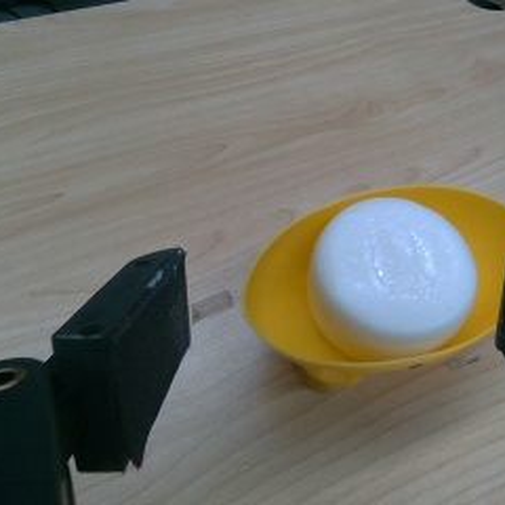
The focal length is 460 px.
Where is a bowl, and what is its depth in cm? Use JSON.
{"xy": [272, 299], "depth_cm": 18.3}
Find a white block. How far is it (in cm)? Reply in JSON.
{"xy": [392, 276], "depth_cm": 16.9}
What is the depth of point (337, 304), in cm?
16.7
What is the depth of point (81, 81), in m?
0.306
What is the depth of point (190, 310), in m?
0.225
